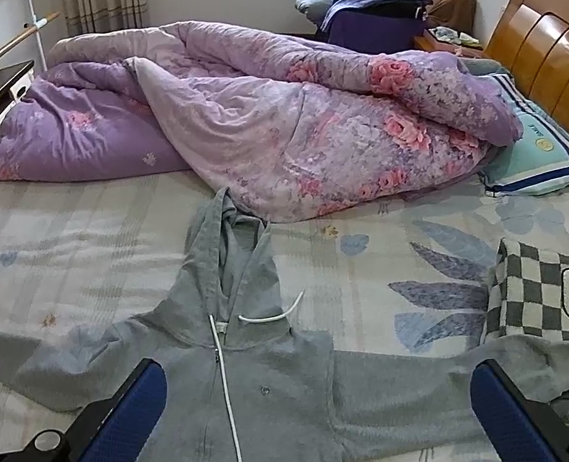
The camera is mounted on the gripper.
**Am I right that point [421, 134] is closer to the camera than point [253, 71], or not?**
yes

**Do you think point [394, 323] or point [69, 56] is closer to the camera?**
point [394, 323]

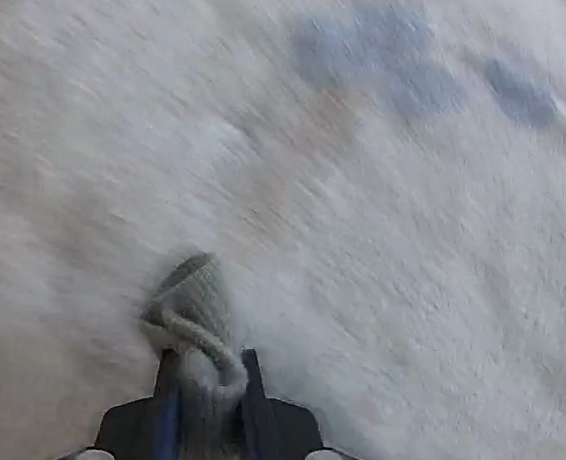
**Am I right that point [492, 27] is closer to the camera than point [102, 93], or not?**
no

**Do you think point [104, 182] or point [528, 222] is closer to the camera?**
point [104, 182]

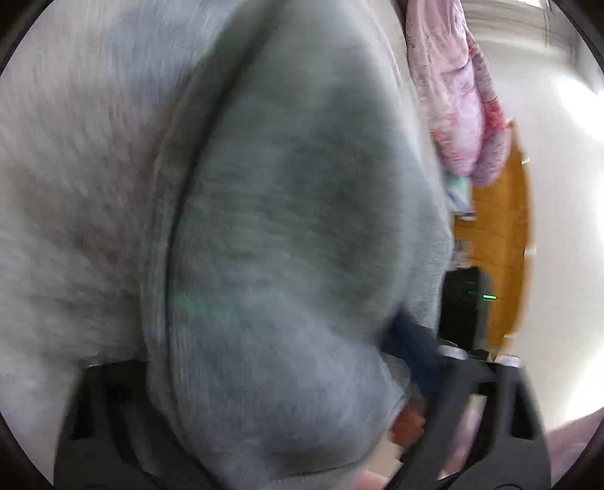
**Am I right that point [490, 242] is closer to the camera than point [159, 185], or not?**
no

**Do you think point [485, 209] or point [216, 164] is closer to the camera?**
point [216, 164]

